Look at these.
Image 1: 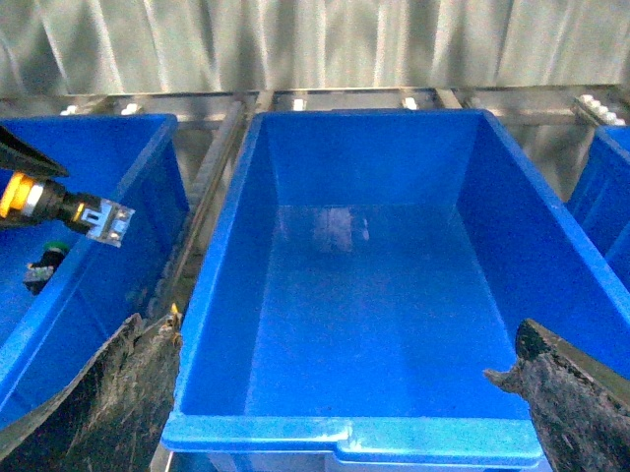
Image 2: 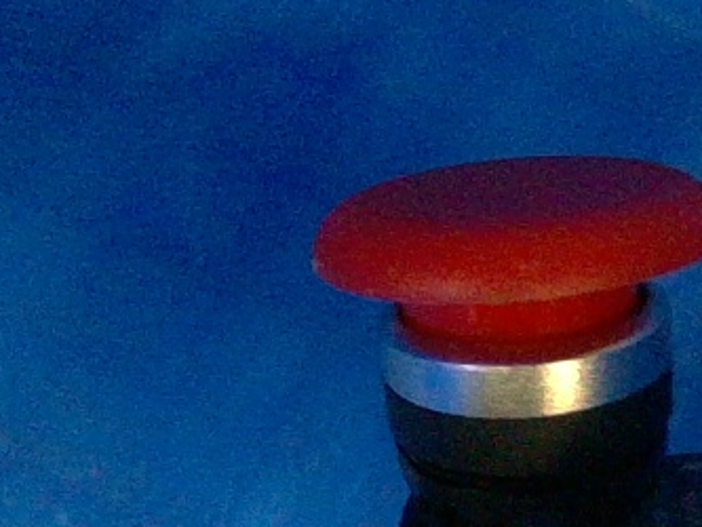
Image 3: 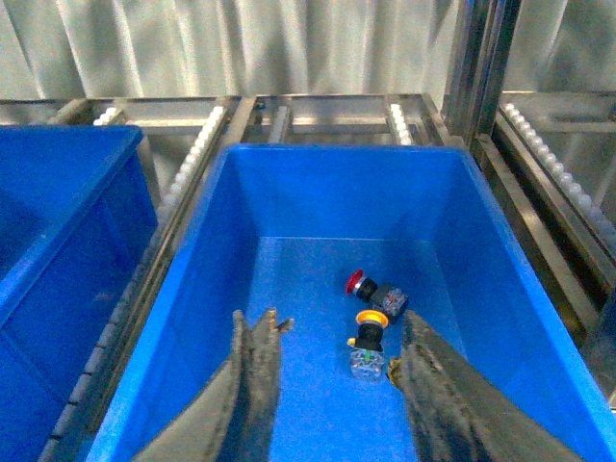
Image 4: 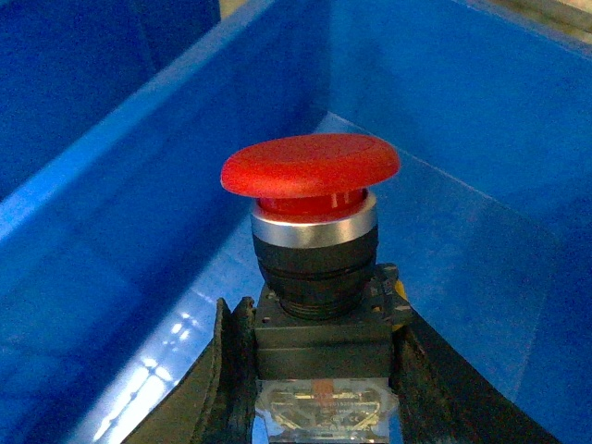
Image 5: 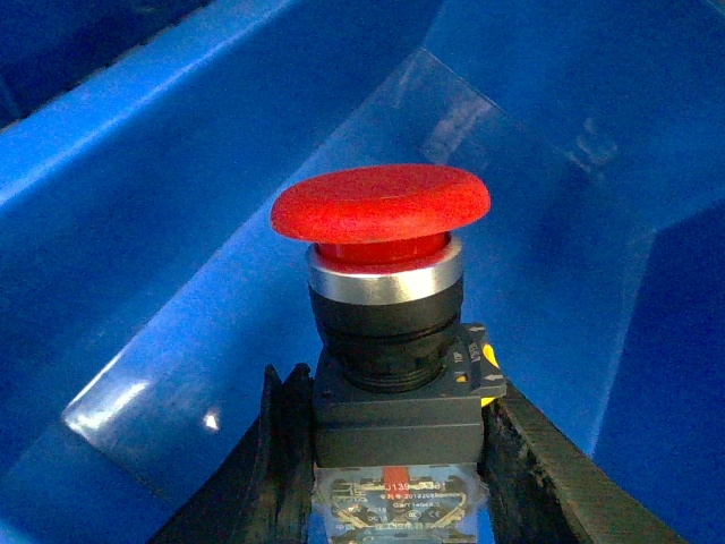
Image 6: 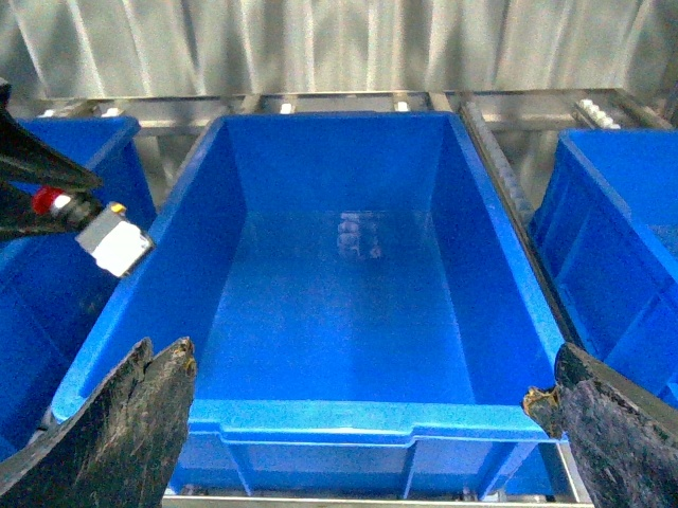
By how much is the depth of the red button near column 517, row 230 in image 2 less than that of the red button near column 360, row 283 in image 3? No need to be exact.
18 inches
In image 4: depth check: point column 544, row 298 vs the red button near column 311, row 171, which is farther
Point column 544, row 298
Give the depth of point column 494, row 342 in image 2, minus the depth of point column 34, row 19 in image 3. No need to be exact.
-35 inches
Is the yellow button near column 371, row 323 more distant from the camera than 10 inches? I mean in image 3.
Yes
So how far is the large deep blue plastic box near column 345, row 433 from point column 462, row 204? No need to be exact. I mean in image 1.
21 inches
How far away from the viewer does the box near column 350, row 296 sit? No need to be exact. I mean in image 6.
23 inches
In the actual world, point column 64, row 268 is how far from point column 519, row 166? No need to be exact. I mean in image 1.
20 inches
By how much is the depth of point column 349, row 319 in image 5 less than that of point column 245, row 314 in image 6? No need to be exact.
19 inches
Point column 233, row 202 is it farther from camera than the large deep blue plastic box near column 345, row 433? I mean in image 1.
Yes
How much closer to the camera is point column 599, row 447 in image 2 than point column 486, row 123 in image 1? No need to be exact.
20 inches
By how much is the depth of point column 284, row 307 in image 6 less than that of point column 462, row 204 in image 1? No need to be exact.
4 inches
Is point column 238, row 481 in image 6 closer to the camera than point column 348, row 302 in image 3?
Yes
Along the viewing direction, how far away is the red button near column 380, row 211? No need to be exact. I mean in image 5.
3 inches
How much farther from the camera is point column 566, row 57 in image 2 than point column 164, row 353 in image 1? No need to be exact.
4 inches
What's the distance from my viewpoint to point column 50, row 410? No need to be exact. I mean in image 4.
10 inches
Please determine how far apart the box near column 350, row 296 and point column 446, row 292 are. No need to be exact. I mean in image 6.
5 inches
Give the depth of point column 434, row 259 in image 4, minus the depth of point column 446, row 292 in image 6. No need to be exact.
-10 inches
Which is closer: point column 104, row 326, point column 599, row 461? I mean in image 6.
Point column 599, row 461
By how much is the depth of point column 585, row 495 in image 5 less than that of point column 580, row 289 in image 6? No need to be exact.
17 inches
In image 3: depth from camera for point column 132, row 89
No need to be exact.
41 inches
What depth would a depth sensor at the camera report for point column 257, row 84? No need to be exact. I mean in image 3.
41 inches
